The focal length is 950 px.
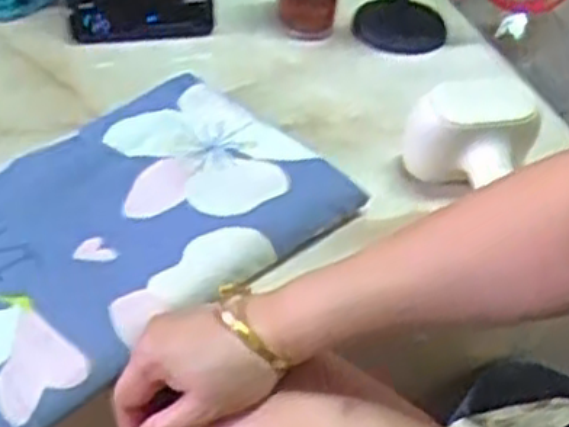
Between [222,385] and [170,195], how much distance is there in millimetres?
284

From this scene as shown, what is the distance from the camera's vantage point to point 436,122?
85.7cm

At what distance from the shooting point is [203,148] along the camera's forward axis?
864mm

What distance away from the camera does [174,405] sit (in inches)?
23.62

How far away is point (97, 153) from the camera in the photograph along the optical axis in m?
0.847

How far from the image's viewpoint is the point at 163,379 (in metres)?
0.602

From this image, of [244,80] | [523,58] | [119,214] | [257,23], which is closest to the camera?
[119,214]

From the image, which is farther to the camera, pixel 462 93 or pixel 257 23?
pixel 257 23

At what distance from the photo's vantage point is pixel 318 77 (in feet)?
3.291

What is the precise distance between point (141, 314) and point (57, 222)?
118 mm

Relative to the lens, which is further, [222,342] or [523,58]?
[523,58]

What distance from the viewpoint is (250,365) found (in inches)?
23.41

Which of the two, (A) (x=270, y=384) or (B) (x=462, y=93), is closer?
(A) (x=270, y=384)

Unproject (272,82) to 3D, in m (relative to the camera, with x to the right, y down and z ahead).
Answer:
(-0.013, -0.139, 0.998)

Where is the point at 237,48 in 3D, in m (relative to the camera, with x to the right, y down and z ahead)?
(-0.051, -0.180, 1.032)

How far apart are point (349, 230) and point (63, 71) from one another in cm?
38.1

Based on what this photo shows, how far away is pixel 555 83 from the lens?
1343 millimetres

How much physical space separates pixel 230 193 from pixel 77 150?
142 millimetres

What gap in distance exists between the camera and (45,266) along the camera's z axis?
2.482ft

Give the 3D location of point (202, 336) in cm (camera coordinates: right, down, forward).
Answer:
(-5.1, 7.6, 59.5)

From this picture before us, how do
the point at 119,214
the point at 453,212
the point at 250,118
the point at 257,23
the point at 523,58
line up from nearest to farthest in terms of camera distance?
1. the point at 453,212
2. the point at 119,214
3. the point at 250,118
4. the point at 257,23
5. the point at 523,58

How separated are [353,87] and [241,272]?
31.0 centimetres

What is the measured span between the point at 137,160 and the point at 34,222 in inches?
4.46
